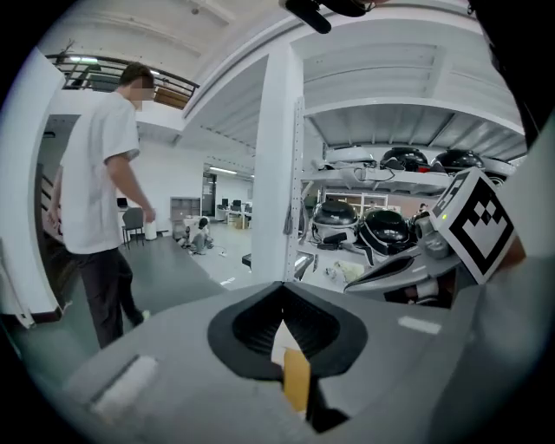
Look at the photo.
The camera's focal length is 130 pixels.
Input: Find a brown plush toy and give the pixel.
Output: not visible
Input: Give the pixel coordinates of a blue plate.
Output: not in view
